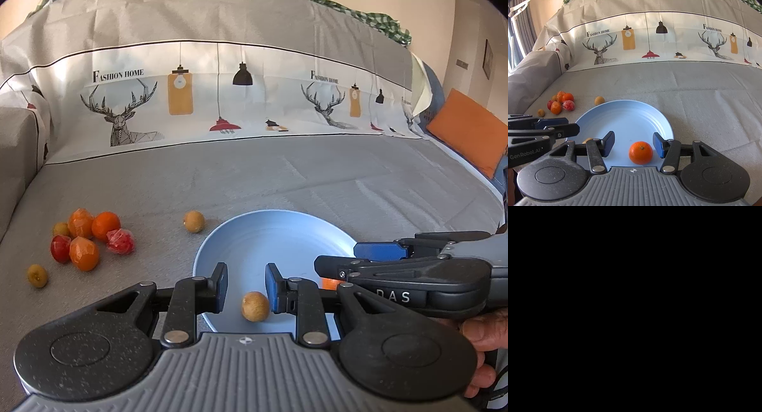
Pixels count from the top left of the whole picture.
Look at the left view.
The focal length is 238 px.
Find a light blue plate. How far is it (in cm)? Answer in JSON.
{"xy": [279, 234], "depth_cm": 29.4}
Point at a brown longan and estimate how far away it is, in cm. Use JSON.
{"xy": [256, 306], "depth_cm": 19.8}
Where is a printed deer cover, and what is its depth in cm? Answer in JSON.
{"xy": [127, 111], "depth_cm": 47.6}
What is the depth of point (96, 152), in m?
0.413
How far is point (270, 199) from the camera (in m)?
0.361
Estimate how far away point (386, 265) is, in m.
0.127
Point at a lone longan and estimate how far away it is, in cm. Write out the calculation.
Pixel: (194, 221)
Edges: (194, 210), (194, 233)
Size in the image = 233 − 210 = 23 px
True size ≈ 2.8 cm
Depth = focal length × true size / size in the image = 238 × 2.8 / 23 = 29.0 cm
